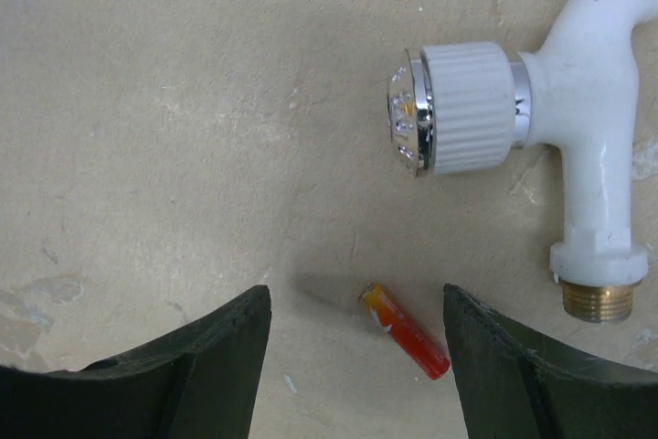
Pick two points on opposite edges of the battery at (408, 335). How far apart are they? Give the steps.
Physical size ≈ 4.4 cm
Opposite edges: (365, 289), (444, 373)
Size in pixels = √((444 - 365)² + (373 - 289)²) = 115 px
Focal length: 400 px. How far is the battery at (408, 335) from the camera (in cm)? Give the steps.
Depth = focal length × physical size / size in pixels = 400 × 4.4 / 115 = 15.3 cm
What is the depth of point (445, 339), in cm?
15.7
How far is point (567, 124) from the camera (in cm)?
11.2
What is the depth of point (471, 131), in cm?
10.6
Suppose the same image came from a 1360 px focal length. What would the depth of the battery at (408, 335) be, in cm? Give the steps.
Depth = focal length × physical size / size in pixels = 1360 × 4.4 / 115 = 52.0 cm
